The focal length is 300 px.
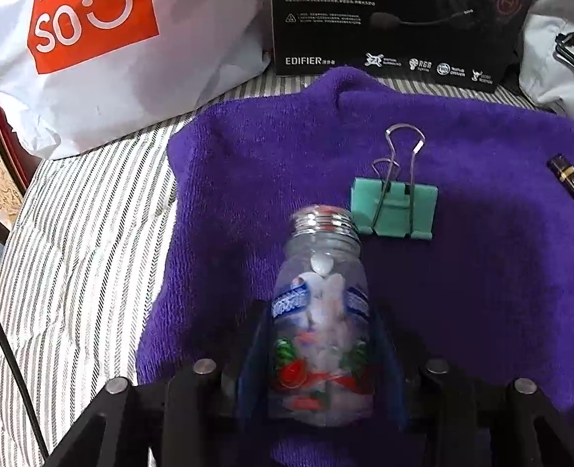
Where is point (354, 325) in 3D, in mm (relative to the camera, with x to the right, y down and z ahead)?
(21, 30, 92)

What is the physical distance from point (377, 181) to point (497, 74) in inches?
7.98

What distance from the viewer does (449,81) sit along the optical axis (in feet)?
0.71

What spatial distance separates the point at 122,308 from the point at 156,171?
91mm

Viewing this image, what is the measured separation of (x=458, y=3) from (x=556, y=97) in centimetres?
13.2

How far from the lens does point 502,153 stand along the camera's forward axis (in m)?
0.16

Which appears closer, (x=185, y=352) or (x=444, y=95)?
(x=185, y=352)

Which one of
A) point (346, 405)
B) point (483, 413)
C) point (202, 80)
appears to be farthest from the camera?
point (202, 80)

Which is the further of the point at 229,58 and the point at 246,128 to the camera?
the point at 229,58

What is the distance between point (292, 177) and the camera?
0.16 meters

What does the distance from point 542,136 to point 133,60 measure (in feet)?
0.91

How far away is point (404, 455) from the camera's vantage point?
0.301ft

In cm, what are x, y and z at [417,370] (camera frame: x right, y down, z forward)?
(3.5, 3.8, 7.2)

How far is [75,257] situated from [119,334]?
66 mm

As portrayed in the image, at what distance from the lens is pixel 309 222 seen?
0.11m

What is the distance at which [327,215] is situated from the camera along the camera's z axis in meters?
0.12

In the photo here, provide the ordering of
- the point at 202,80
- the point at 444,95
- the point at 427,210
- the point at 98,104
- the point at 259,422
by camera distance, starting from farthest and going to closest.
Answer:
the point at 444,95, the point at 202,80, the point at 98,104, the point at 427,210, the point at 259,422

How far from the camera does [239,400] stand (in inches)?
2.69

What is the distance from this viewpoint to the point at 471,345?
11.2cm

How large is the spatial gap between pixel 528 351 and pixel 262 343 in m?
0.13

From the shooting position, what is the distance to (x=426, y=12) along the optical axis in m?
0.16

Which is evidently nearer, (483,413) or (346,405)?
(483,413)

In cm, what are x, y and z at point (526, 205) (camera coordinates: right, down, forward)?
(15.0, -1.8, 14.6)
